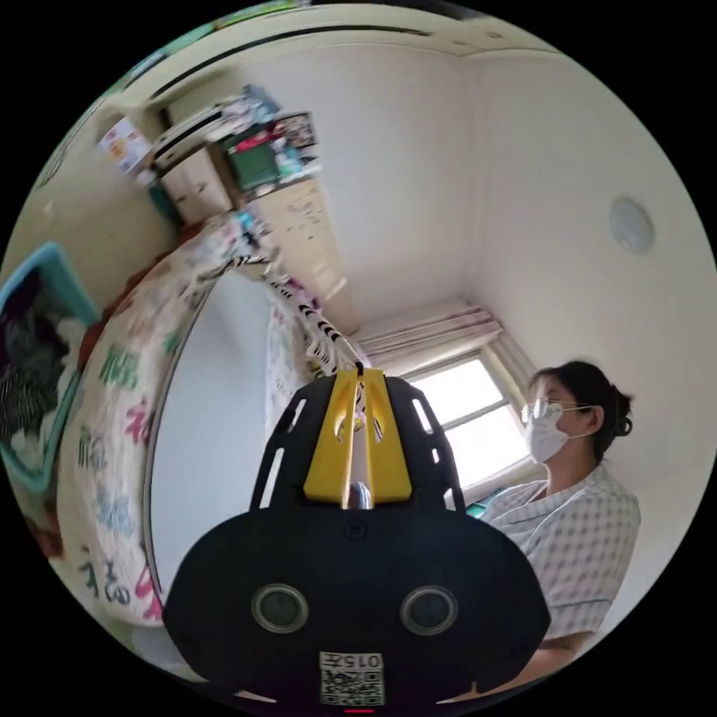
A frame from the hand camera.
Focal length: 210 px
Prompt: Depth estimate for the spot at (364, 550), please. Answer in inches. Just the number.
Response: 1.6

Prompt: Estimate the distance from the camera to the spot at (398, 550). Answer in inches. Just the number.
Response: 1.6

Prompt: Let me know the depth of the spot at (291, 527). Answer in inches. Just the number.
Response: 1.8

